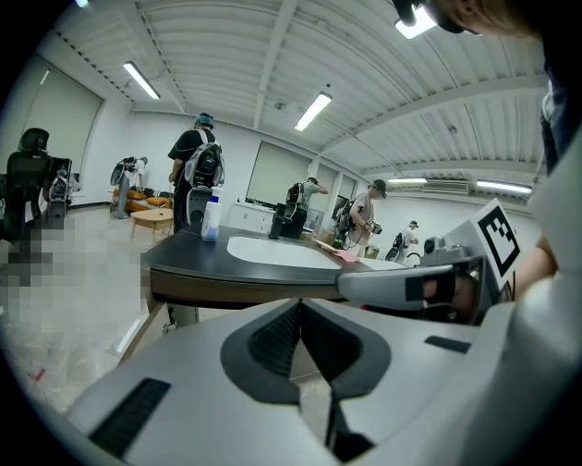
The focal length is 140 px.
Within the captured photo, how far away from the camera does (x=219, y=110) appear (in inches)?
99.56

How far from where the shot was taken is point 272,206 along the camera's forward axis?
393.8 cm

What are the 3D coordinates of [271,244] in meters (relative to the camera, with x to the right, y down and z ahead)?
(-0.087, 0.051, 0.607)

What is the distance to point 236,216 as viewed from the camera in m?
3.15

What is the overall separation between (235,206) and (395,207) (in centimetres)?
518.9

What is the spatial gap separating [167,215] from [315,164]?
3.90 m

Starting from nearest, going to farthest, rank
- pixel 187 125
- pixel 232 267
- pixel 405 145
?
pixel 232 267, pixel 405 145, pixel 187 125

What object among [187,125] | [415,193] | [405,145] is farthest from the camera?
[415,193]

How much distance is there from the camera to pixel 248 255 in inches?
16.19

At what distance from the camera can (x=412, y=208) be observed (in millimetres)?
3660

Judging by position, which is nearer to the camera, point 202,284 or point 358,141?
point 202,284

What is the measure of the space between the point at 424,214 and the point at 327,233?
10.865 feet

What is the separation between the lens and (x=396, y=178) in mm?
3220

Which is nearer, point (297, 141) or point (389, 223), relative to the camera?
point (297, 141)

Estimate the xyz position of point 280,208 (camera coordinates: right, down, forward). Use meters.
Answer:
(-0.054, -0.123, 0.692)

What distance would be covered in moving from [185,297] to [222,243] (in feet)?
0.73

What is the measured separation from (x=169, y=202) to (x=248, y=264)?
11.555ft

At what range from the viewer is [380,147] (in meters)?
2.58

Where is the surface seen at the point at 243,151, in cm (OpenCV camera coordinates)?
(-125.9, -214.1, 325.5)

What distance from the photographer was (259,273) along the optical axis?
0.32m

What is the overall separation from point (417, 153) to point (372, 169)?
1629mm

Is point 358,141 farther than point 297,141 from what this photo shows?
No

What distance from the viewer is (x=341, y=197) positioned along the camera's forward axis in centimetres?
451.3
